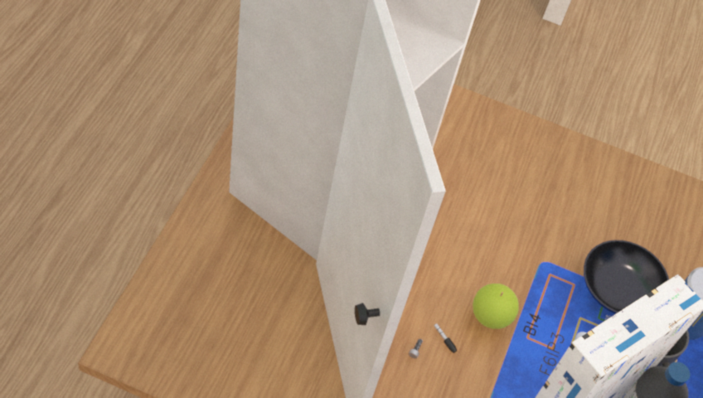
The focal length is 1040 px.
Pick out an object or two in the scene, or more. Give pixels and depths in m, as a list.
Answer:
- plug (446, 339): 1.582 m

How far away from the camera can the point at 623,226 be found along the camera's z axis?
1762 mm

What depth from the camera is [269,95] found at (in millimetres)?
1440

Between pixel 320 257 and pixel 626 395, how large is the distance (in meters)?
0.49

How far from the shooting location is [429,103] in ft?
5.50

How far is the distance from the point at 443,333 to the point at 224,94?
1.39 meters

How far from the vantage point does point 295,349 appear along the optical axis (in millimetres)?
1551

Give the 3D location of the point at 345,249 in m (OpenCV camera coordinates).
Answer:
(-0.008, 0.069, 1.417)

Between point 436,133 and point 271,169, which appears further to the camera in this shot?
point 436,133

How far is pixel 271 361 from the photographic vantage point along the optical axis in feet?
5.04

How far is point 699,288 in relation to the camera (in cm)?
157.3

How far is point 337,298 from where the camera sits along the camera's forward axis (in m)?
1.50

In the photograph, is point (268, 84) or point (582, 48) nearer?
point (268, 84)

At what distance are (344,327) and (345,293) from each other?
0.191 ft

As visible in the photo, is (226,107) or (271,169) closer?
(271,169)

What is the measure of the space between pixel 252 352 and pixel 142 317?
6.82 inches

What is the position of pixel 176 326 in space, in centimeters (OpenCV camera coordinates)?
(-26.0, 18.9, 154.7)

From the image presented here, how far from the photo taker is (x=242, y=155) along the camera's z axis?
1.59 m
